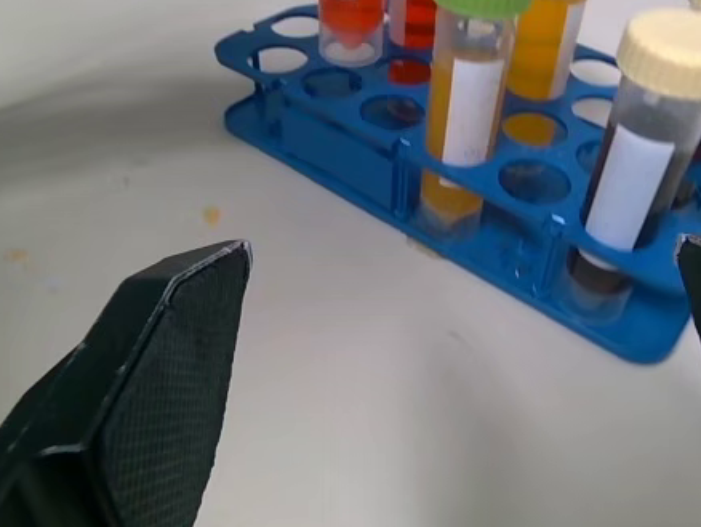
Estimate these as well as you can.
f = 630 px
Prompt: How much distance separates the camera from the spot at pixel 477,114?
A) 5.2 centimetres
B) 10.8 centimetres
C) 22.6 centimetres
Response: C) 22.6 centimetres

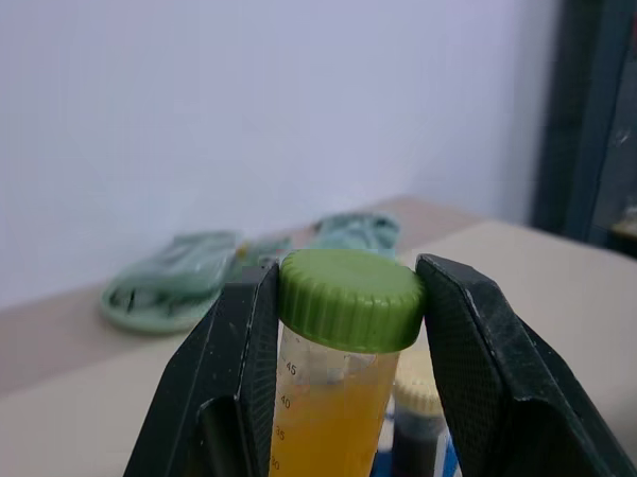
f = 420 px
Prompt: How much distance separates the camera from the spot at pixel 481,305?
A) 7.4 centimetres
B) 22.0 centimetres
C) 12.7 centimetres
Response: A) 7.4 centimetres

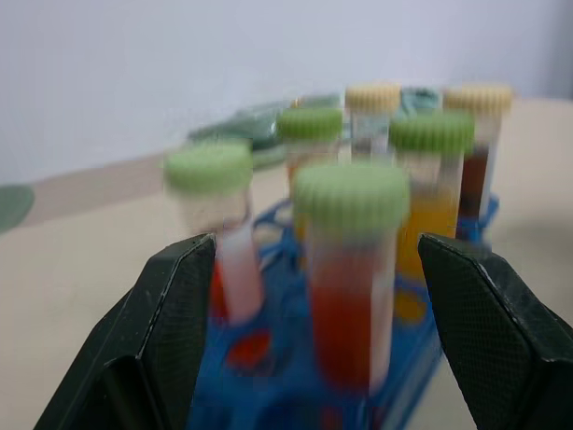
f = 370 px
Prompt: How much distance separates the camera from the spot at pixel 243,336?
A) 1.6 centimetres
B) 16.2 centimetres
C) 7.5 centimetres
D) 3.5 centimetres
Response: B) 16.2 centimetres

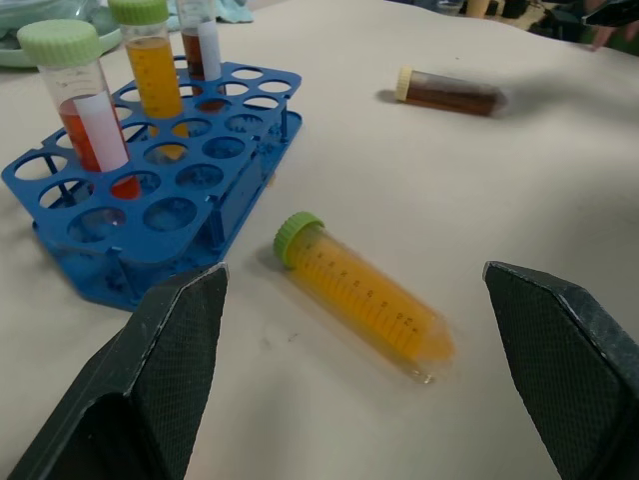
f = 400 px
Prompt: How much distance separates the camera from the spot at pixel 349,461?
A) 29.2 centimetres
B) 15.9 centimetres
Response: B) 15.9 centimetres

